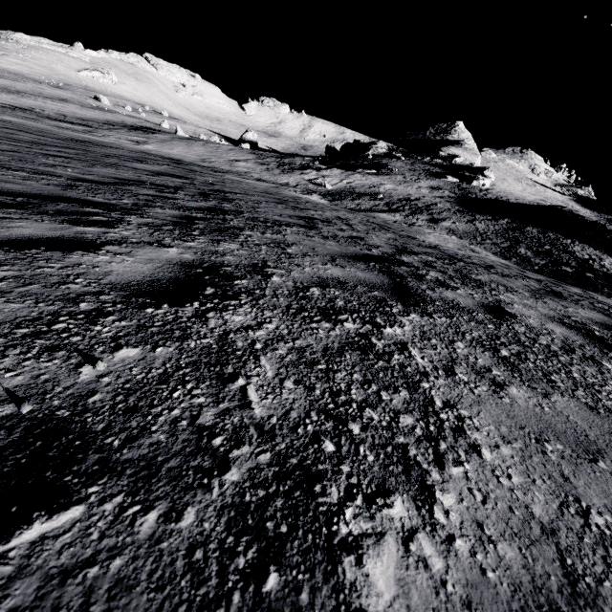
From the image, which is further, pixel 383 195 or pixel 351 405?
pixel 383 195

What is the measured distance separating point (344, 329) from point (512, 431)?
98 centimetres

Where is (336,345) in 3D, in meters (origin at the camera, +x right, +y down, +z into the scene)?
(0.17, 0.22, 1.70)

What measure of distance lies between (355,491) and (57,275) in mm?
1867

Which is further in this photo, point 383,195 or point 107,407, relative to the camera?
point 383,195

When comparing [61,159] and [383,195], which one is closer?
[61,159]

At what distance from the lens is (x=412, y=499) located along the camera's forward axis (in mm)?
875

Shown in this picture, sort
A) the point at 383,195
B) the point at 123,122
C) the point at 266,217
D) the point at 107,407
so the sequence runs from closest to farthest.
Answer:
the point at 107,407 → the point at 266,217 → the point at 383,195 → the point at 123,122

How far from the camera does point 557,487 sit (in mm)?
1058

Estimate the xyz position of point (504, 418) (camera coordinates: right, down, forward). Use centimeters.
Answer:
(91, 51, 140)

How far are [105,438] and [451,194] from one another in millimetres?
40225

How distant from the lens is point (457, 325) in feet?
8.44

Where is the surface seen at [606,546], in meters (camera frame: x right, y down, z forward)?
(0.86, 0.69, 0.88)

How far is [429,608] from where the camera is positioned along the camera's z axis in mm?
635

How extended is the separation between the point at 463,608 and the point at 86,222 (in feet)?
11.7

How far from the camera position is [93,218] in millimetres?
3072

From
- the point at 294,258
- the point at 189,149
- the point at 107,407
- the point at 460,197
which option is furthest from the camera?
the point at 460,197

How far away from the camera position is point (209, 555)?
635mm

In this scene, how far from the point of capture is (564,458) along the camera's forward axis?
4.00ft

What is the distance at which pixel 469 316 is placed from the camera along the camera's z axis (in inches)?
116

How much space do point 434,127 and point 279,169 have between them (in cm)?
5670

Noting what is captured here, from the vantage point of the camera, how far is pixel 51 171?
5516 mm

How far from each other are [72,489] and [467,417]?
1393mm
